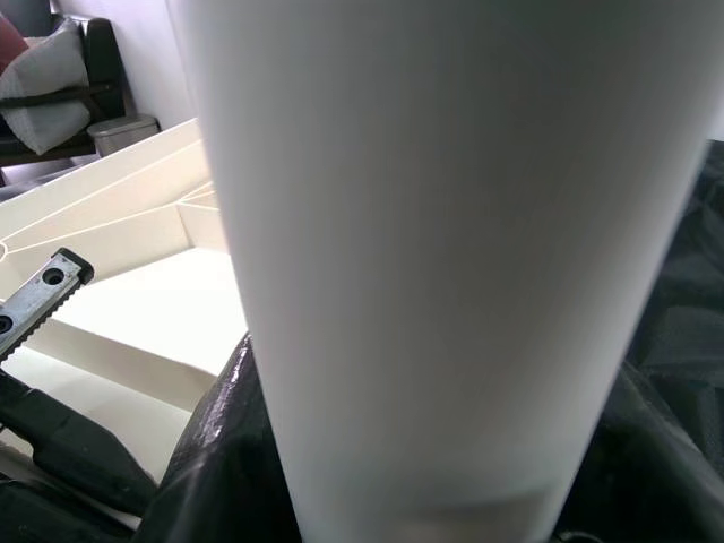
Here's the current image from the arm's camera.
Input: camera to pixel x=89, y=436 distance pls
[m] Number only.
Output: 0.155
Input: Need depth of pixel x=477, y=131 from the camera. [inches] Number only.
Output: 1.6
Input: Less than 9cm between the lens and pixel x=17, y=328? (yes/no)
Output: No.
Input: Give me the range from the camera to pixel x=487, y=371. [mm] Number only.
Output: 55
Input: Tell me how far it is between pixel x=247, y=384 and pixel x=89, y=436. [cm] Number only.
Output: 12.6
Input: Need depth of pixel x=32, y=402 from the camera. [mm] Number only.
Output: 153
